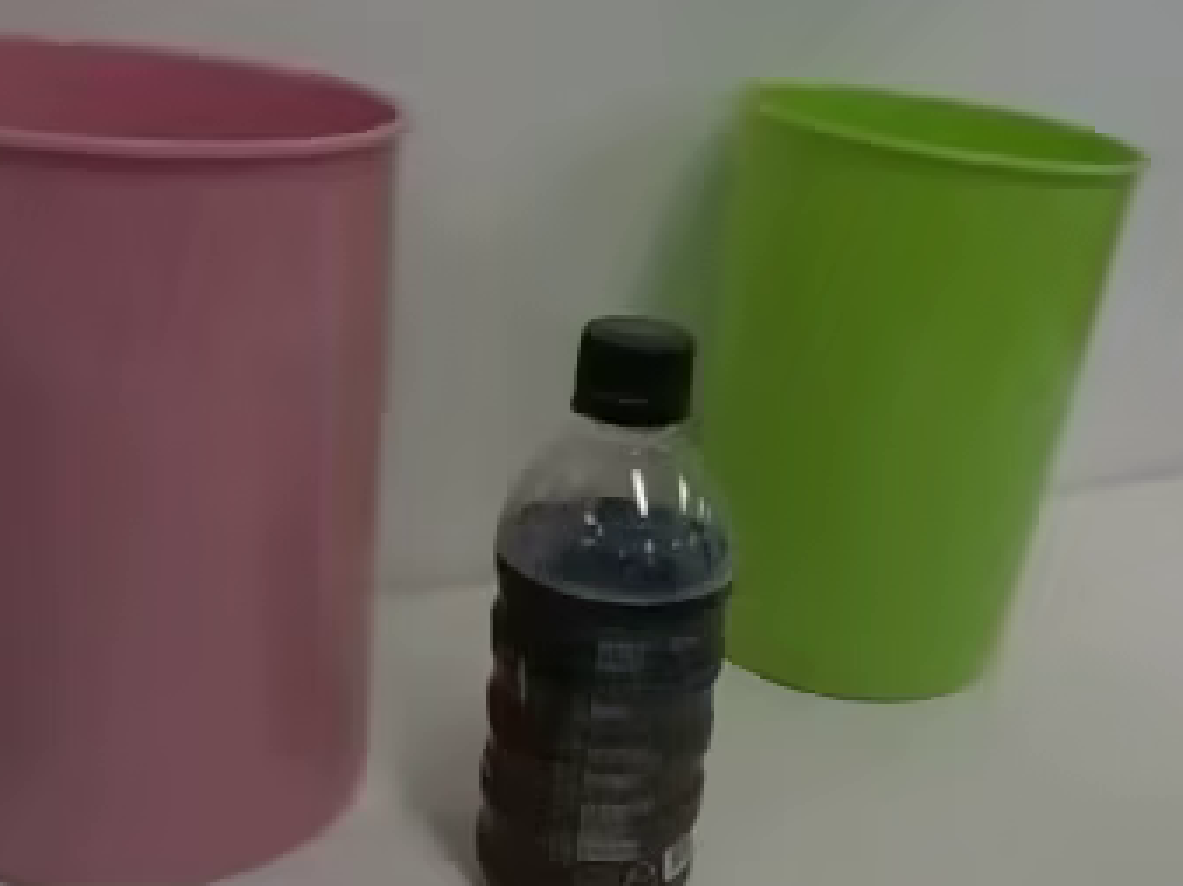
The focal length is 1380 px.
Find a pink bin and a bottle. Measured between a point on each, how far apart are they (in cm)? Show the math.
Pink bin: at (117, 460), depth ≈ 34.8 cm
Bottle: at (607, 649), depth ≈ 37.4 cm
Difference across the image ≈ 13.2 cm
Depth difference = 37.4 - 34.8 = 2.6 cm
Total distance = √(difference across the image² + depth difference²) = √(13.2² + 2.6²) = 13.5 cm
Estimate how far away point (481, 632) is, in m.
0.589
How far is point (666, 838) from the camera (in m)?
0.418
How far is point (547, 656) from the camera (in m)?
0.380
